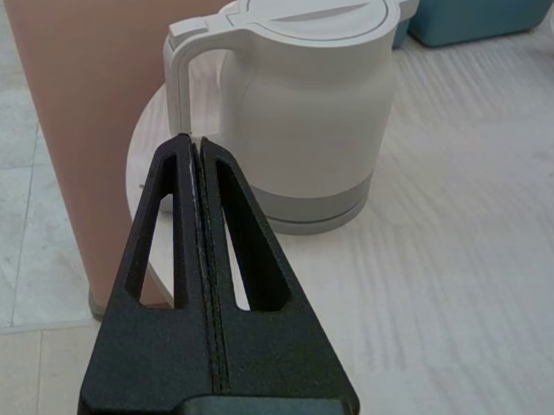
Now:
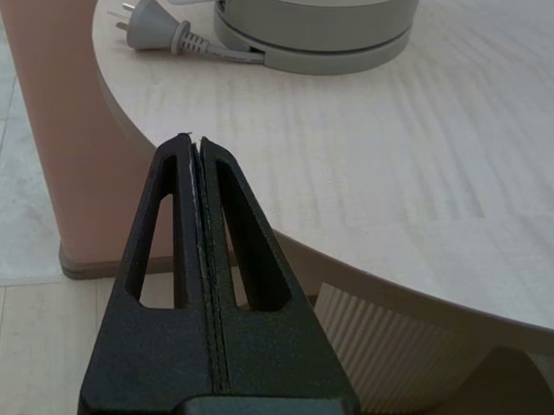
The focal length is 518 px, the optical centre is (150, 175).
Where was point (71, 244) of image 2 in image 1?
[98, 289]
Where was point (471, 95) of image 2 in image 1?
[409, 254]
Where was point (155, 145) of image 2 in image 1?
hidden
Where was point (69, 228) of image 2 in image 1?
[97, 280]
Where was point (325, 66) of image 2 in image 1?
[302, 230]
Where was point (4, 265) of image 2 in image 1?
[39, 309]
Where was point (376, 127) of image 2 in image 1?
[337, 287]
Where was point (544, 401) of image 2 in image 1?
out of view
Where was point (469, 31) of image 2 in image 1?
[415, 186]
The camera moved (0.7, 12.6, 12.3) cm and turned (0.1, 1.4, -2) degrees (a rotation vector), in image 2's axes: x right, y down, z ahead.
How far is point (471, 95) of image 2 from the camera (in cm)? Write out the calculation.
Same point in image 1: (409, 254)
Lens distortion: small
Without the rotation = (409, 254) rotated by (-0.1, -1.4, 2) degrees = (391, 263)
Shift in y = 263 − 95 = 168 px
Pixels from centre = 263 − 175 = 88 px
Depth = (focal length × move down − pixels from centre × move ahead) ÷ shift = (518 × 12.6 − 88 × 12.3) ÷ 168 = (6526.8 − 1082.4) ÷ 168 = 5444.4 ÷ 168 = 32.4 cm
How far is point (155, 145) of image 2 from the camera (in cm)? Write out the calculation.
Same point in image 1: hidden, so can't triangulate
Depth ≈ 29.6 cm
